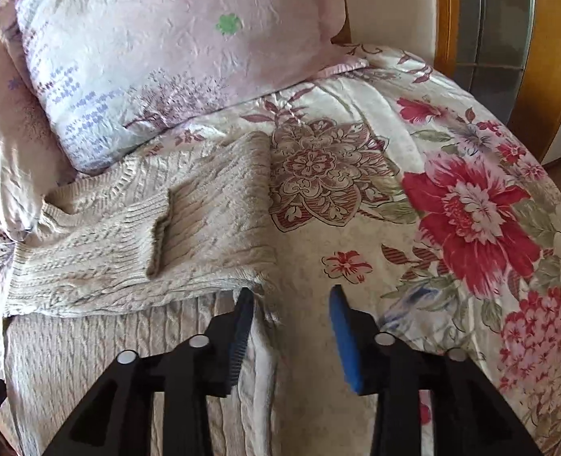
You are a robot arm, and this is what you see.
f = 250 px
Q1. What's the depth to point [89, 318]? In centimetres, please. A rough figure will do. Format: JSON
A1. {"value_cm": 16}

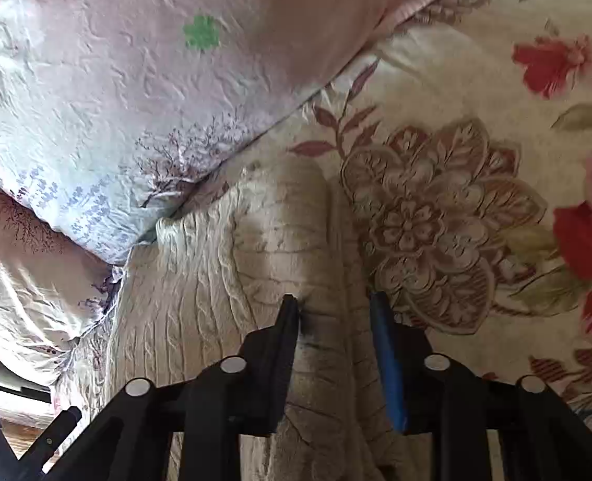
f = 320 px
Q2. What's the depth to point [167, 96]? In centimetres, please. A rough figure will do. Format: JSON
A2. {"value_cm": 19}

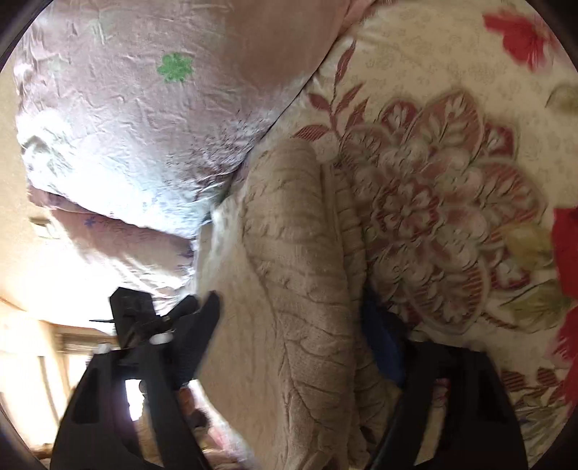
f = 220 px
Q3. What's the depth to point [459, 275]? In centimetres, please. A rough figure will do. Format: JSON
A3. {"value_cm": 7}

